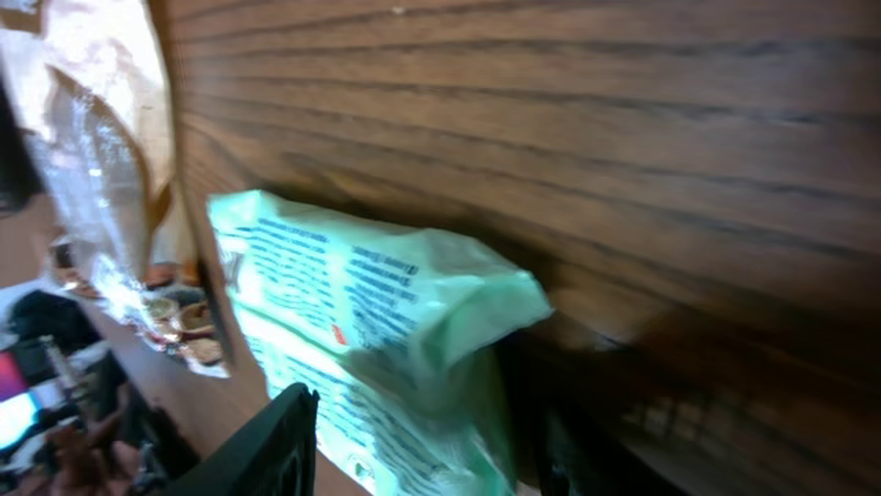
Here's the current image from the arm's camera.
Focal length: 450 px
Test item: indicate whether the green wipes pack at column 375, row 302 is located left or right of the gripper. left
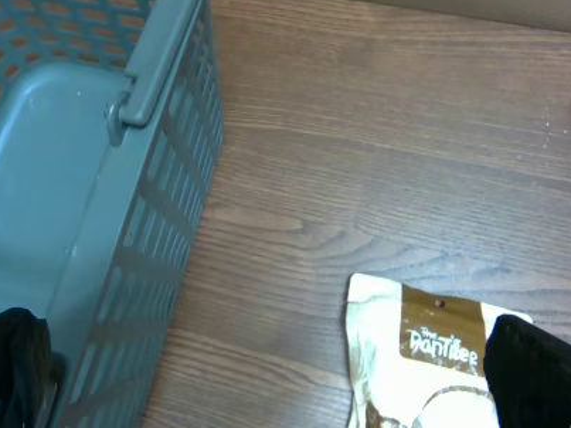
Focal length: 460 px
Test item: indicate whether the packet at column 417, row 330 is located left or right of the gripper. right
